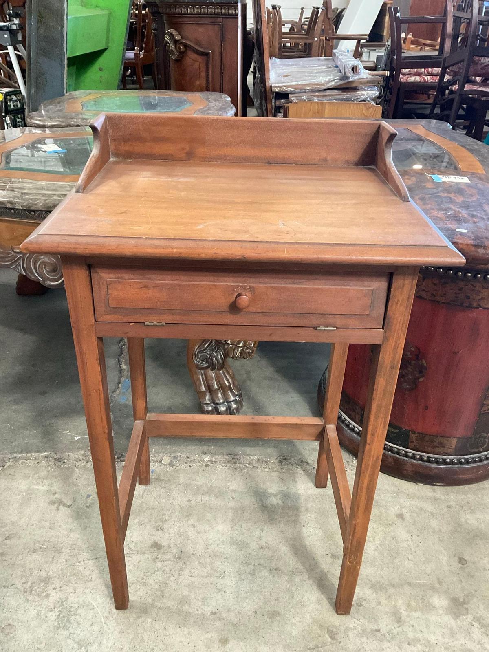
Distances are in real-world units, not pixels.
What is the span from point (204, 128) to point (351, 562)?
1102 millimetres

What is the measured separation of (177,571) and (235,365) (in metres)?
1.10

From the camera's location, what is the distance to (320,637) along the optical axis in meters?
1.27

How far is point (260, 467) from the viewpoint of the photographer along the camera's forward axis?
1786mm

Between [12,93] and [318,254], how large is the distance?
3033mm

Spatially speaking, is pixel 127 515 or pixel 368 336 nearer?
pixel 368 336

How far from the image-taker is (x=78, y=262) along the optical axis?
88 cm

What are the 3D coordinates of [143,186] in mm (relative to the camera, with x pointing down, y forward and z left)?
(-293, 1062, 212)

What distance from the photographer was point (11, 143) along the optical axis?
1.85 m

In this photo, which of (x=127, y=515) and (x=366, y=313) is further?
(x=127, y=515)

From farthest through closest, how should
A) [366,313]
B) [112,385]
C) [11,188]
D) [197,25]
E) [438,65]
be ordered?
[438,65], [197,25], [112,385], [11,188], [366,313]

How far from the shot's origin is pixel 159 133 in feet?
3.93

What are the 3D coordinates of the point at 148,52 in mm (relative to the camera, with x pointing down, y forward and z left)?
(-3848, 7129, 1350)

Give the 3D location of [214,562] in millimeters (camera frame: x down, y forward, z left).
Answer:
(676, 1446, 87)

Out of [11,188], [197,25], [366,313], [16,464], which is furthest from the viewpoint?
[197,25]

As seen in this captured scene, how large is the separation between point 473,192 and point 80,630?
1623 mm

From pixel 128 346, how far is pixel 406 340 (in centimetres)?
86

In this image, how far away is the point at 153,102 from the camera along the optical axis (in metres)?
2.45

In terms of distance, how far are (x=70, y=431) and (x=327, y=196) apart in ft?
4.51

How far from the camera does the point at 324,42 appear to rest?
6.01 metres

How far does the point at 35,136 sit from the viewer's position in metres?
1.96

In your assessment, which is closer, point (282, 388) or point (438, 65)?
point (282, 388)

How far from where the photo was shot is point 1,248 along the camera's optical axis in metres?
1.49
